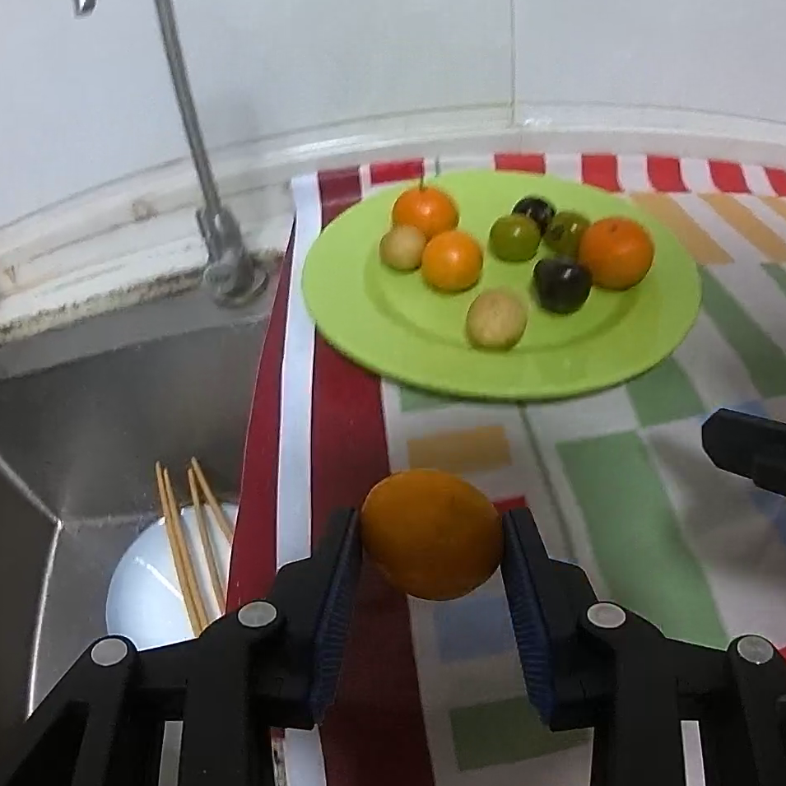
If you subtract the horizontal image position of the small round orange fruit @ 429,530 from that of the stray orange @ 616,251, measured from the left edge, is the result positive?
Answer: Yes
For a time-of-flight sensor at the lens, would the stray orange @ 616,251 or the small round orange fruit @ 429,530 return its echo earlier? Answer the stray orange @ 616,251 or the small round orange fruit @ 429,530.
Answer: The small round orange fruit
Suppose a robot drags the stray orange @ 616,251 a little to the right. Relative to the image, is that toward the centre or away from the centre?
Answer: Away from the centre
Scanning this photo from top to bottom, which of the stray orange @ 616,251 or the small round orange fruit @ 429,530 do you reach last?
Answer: The small round orange fruit
